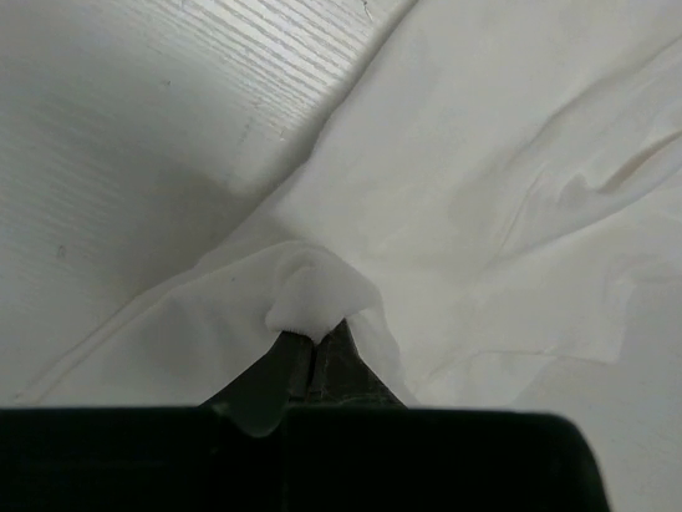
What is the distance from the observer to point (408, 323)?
0.870 feet

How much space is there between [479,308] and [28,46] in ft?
0.787

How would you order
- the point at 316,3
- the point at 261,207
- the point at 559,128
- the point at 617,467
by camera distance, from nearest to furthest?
the point at 316,3 → the point at 261,207 → the point at 559,128 → the point at 617,467

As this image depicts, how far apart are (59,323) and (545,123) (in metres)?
0.250

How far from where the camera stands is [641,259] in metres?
0.295

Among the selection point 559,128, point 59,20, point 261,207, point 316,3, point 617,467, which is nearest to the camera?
point 59,20

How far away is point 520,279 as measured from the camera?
0.276 metres

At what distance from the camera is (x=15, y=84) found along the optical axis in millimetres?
182

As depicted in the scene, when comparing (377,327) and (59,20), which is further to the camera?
(377,327)

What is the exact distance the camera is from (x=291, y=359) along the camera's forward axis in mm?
103

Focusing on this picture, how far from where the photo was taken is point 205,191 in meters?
0.214

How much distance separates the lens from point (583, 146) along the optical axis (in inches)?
10.09

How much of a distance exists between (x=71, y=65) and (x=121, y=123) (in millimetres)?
26

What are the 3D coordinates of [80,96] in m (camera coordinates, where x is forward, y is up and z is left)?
(0.189, 0.062, 0.101)

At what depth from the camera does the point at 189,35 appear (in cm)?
19.2

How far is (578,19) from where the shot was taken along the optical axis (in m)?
0.231

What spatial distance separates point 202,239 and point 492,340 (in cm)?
17.4

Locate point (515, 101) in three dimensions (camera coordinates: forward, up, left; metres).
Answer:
(0.237, 0.074, -0.084)

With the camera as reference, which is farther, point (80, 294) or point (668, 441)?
point (668, 441)

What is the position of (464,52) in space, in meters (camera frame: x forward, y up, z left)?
(0.222, 0.092, -0.056)

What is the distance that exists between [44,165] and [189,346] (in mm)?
100

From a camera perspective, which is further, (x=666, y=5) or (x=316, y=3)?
(x=666, y=5)

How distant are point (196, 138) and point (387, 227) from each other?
0.321 ft
